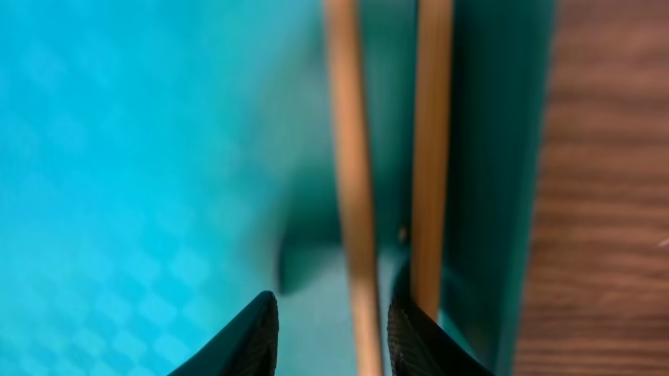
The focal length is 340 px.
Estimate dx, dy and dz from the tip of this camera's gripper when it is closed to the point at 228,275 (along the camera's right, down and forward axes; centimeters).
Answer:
(-3.2, -0.7, 1.1)

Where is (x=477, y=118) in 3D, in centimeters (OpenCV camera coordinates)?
(3.3, -1.5, 7.6)

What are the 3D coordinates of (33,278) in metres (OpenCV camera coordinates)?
(-0.110, 0.034, 0.124)

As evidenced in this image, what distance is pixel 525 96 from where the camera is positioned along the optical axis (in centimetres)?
7.1

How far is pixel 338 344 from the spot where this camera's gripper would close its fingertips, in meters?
0.02

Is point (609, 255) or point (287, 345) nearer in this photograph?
point (609, 255)

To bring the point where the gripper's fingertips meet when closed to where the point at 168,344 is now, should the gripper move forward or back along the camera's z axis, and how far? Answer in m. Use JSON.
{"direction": "forward", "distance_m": 0.030}

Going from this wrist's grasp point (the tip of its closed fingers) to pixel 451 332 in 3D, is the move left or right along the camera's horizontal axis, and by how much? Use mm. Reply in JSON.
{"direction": "right", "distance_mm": 35}

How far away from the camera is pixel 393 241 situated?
91 mm

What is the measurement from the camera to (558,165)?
0.08 meters

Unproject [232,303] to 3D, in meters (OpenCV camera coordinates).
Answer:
(-0.032, 0.038, 0.110)

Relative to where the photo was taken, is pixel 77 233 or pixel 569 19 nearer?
pixel 569 19

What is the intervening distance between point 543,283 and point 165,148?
4.30 inches

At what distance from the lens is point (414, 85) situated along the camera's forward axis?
0.08 meters

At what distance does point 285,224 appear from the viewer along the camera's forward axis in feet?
0.31

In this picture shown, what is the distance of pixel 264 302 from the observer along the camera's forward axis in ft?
0.28

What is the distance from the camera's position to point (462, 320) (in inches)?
3.80

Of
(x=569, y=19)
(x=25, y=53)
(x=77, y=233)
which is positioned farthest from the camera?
(x=77, y=233)

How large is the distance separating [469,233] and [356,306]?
1.50 inches

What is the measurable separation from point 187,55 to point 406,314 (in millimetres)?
81

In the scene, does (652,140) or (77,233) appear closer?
(652,140)

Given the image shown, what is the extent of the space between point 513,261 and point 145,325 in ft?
0.41

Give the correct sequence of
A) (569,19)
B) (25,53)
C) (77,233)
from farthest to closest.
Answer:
(77,233), (25,53), (569,19)

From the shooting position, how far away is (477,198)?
0.08 m

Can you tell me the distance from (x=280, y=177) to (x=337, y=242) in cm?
2.4

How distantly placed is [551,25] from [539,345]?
8.6cm

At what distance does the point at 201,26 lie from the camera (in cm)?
7.9
